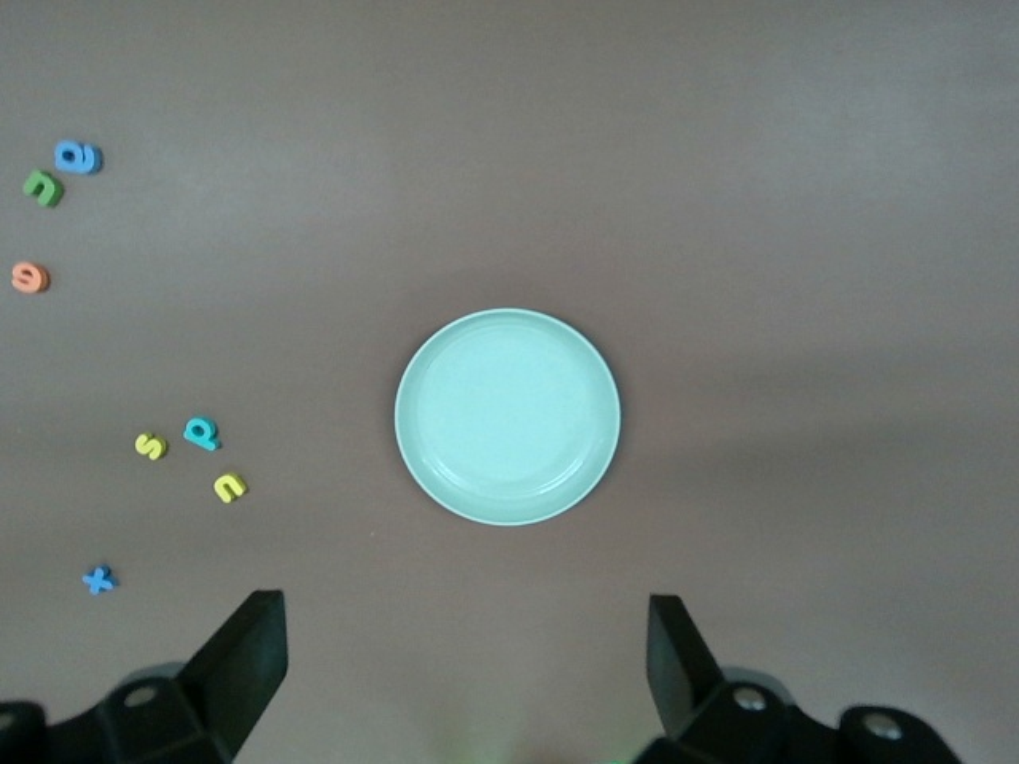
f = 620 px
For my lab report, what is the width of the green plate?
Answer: 199 mm.
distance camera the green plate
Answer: 562 mm.
